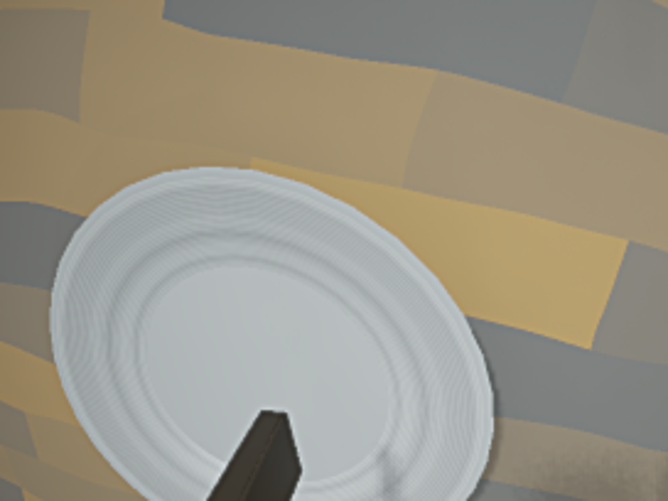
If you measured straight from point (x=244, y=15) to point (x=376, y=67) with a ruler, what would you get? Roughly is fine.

47mm

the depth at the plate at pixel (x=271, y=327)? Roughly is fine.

212mm

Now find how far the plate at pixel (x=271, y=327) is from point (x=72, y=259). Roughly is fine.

82mm

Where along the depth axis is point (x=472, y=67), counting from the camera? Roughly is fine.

162mm

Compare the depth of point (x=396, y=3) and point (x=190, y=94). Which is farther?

Point (x=190, y=94)

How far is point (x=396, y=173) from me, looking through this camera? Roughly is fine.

181mm

